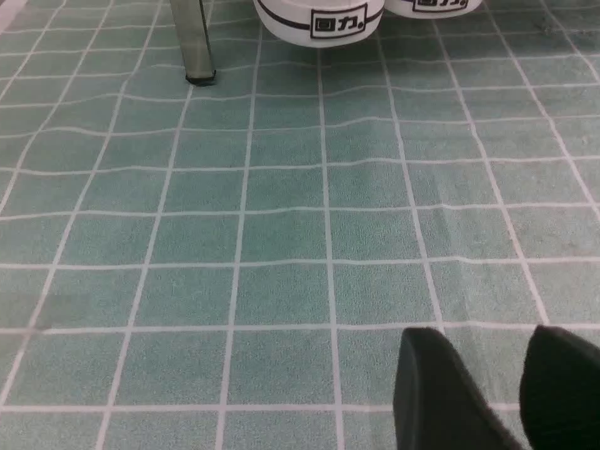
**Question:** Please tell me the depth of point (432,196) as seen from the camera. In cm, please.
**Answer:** 32.0 centimetres.

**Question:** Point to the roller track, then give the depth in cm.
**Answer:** Roller track not found.

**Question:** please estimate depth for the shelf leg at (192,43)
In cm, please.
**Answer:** 39.4 centimetres.

